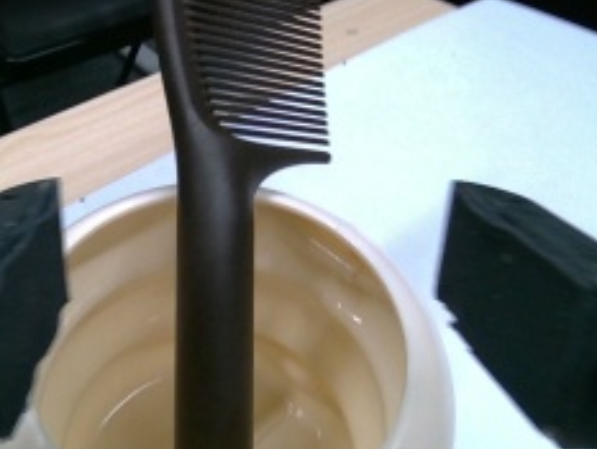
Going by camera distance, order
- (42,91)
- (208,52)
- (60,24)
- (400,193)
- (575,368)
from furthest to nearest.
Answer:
1. (42,91)
2. (60,24)
3. (400,193)
4. (208,52)
5. (575,368)

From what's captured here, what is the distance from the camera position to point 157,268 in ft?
0.527

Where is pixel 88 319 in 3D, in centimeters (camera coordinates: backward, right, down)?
(-15.0, -5.9, 2.7)

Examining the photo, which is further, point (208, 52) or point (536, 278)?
point (208, 52)

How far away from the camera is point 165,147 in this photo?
0.333 metres

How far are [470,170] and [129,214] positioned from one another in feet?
0.760

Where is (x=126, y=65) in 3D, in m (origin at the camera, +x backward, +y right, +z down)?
(-1.386, -0.445, -0.412)

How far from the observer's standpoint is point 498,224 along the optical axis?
91 millimetres

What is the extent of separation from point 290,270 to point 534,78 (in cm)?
30.8

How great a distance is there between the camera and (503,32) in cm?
44.4

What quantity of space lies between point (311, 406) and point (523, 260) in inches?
5.08

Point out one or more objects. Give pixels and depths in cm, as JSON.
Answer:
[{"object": "comb", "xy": [216, 229], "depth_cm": 9.8}, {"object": "pot", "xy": [403, 409], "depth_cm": 10.7}]

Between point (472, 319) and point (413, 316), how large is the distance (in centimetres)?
2.7

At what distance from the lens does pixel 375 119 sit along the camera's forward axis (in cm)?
34.4

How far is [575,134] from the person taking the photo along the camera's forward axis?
0.358 metres

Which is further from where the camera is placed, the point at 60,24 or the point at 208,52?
the point at 60,24

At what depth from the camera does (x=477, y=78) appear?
1.283ft

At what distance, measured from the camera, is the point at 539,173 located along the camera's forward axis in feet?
1.079
